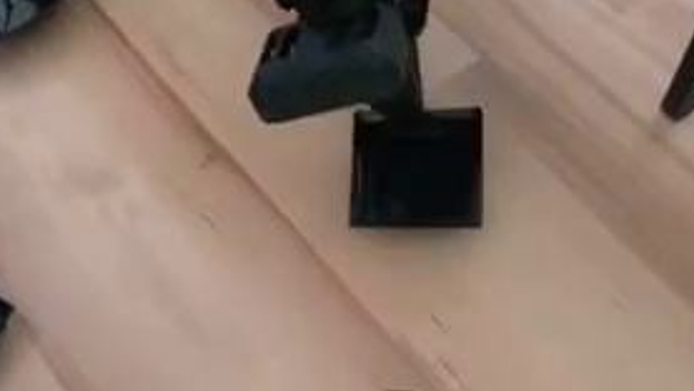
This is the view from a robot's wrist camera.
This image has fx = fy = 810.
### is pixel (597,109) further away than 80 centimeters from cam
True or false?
false

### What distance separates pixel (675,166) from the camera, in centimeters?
That's 40.0 centimeters.

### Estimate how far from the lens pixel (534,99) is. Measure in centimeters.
That's 42.8 centimeters.

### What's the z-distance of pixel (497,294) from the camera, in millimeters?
380 millimeters.

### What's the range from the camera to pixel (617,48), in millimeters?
I'd say 436 millimeters.

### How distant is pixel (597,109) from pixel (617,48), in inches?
I get 1.5 inches.

